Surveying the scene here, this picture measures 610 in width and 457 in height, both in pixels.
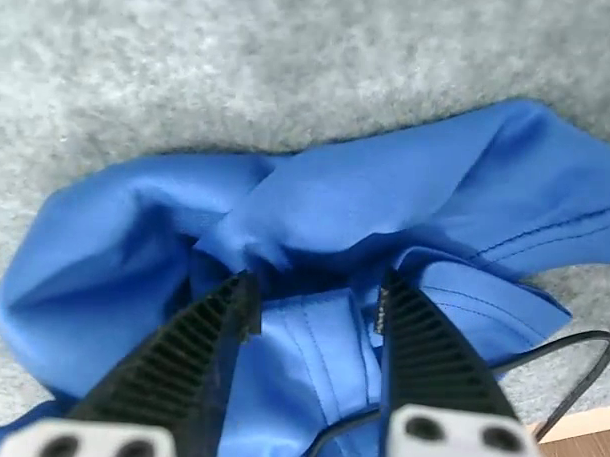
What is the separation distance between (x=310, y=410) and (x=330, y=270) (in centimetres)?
5.5

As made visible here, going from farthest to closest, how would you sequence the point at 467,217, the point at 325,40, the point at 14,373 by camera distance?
the point at 14,373, the point at 467,217, the point at 325,40

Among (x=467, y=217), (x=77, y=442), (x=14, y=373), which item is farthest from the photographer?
(x=14, y=373)

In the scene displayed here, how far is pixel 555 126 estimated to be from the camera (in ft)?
0.38

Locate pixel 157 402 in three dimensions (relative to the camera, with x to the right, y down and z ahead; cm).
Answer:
(-2.8, 3.3, 8.6)

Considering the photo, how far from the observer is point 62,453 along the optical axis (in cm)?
7.2

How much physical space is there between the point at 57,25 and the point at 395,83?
3.18 inches

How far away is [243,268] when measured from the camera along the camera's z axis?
13.4 centimetres

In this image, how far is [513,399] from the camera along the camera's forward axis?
21.9cm

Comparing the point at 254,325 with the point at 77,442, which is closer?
the point at 77,442

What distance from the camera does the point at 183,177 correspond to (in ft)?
0.39

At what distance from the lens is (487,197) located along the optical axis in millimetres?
124

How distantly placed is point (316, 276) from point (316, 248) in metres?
0.01

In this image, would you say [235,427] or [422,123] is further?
[235,427]

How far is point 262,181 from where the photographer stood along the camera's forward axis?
4.72 inches

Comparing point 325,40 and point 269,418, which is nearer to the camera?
point 325,40

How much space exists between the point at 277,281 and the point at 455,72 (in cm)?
7.5

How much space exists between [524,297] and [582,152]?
0.166 ft

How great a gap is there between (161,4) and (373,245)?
0.272 ft

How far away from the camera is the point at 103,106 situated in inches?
4.56

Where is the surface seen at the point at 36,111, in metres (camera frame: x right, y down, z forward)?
(-0.070, -0.030, 0.116)

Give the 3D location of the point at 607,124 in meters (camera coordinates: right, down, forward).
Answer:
(0.082, -0.028, 0.124)

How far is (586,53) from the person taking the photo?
0.11 meters
